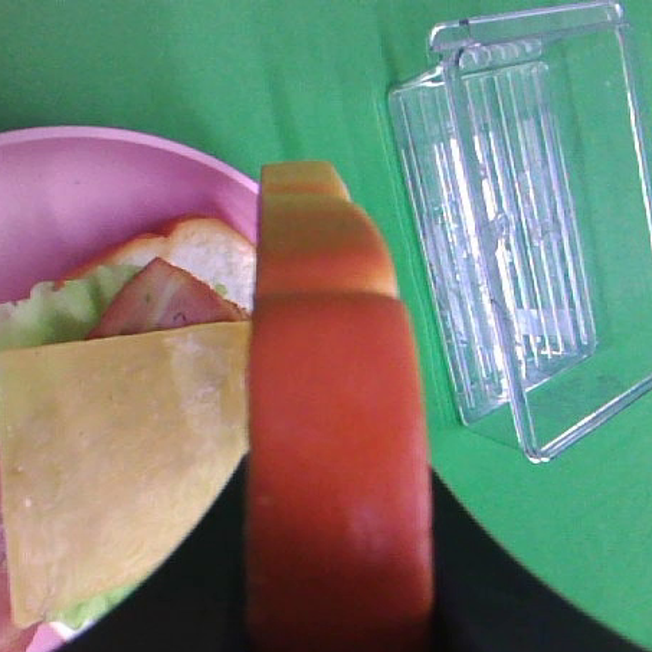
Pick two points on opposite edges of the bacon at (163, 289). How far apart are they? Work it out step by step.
Actual span ≈ 2.4 cm
Edges: (159, 257), (168, 329)
Span in pixels = √((168 − 159)² + (329 − 257)²) = 73 px
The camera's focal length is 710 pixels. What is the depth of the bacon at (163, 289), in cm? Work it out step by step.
Distance from the camera = focal length × actual span ÷ span in pixels = 710 × 2.4 ÷ 73 = 23.3 cm
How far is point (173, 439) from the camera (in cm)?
23.8
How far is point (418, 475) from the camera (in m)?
0.071
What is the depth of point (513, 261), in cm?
38.4
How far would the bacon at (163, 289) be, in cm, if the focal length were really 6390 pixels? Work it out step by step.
Distance from the camera = focal length × actual span ÷ span in pixels = 6390 × 2.4 ÷ 73 = 210.1 cm
